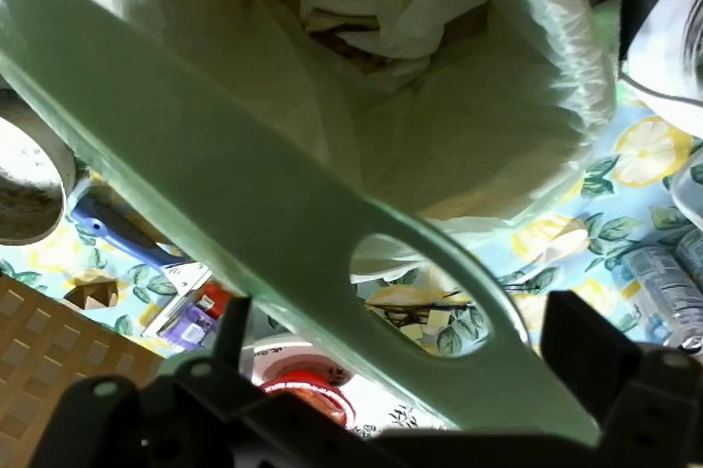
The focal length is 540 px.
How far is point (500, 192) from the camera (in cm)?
30.8
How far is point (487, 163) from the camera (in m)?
0.33
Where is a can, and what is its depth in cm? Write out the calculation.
Position in the image: (675, 315)
Opposite edges: (633, 250), (701, 354)
Apparent size = √((701 − 633)² + (354 − 250)²) = 124 px
Actual size ≈ 11.5 cm
Depth = focal length × actual size / apparent size = 540 × 11.5 / 124 = 50.1 cm
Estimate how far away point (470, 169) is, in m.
0.34
